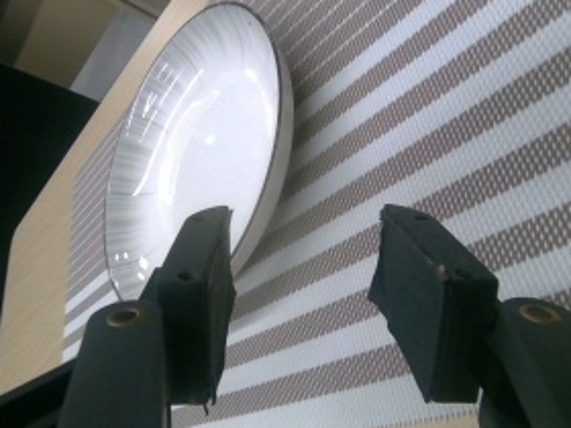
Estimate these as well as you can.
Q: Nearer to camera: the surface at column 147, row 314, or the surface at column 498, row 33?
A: the surface at column 147, row 314
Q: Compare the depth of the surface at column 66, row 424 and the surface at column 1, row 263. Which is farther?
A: the surface at column 1, row 263
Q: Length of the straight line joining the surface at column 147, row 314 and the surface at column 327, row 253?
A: around 13.5 centimetres
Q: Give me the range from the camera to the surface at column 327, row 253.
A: around 19.7 centimetres
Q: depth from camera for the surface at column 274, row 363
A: around 20.7 centimetres
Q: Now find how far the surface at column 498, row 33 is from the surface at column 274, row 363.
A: around 16.4 centimetres
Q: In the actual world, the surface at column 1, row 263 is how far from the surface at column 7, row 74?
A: around 58.7 centimetres
